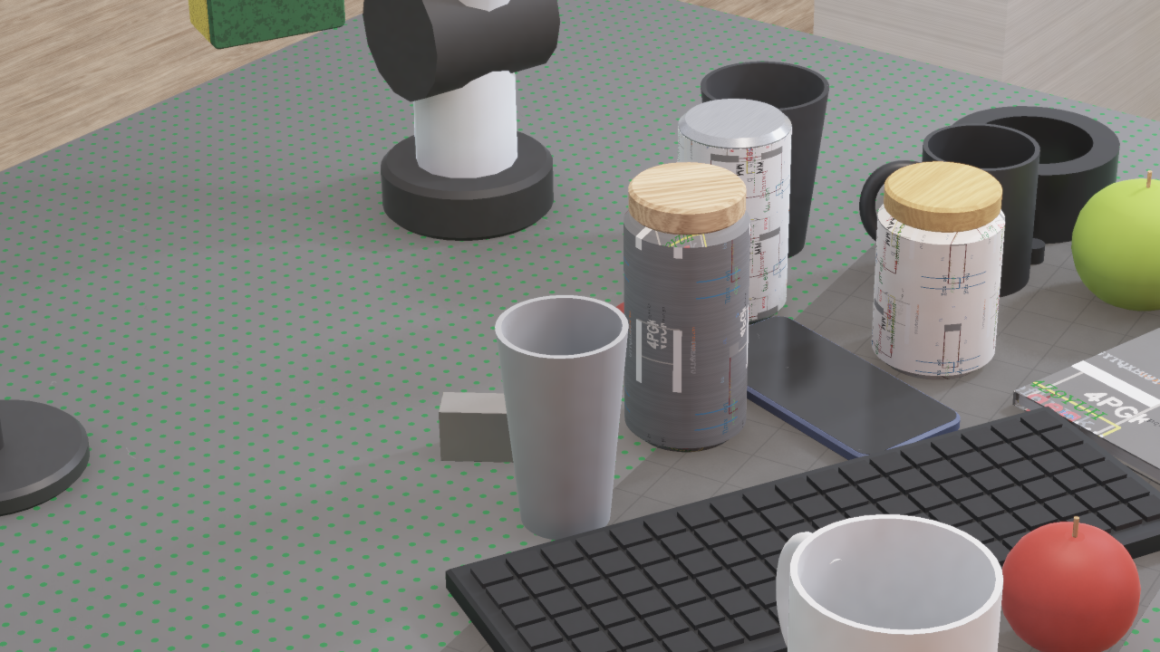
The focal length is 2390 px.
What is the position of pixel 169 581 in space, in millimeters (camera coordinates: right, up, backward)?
(-205, -128, -1195)

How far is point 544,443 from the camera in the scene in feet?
3.906

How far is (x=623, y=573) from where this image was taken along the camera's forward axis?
1.166 metres

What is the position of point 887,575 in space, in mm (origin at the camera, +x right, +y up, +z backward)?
(135, -110, -1052)

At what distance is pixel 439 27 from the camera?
1456 mm

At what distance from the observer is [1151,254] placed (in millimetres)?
1386

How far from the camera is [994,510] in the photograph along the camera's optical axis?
1.211 meters

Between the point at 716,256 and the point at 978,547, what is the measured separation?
0.274 metres

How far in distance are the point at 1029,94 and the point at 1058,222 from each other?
0.243 meters

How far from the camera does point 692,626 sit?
1.129m

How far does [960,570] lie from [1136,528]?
0.203 metres

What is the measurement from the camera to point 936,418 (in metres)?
1.309

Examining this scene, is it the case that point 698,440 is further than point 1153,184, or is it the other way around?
point 1153,184

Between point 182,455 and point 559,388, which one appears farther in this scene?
point 182,455

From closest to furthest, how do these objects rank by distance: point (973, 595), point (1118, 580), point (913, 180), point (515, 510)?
point (973, 595)
point (1118, 580)
point (515, 510)
point (913, 180)

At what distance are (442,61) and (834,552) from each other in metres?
0.536

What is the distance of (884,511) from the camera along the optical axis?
1.214 meters

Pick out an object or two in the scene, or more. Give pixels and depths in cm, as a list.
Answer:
- keyboard (740, 536): 119.6 cm
- mug (888, 588): 105.5 cm
